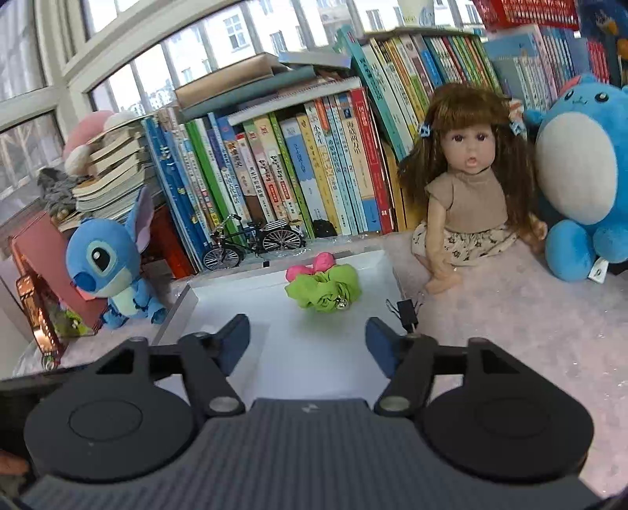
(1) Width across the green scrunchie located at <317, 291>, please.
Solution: Roughly 4.7cm.
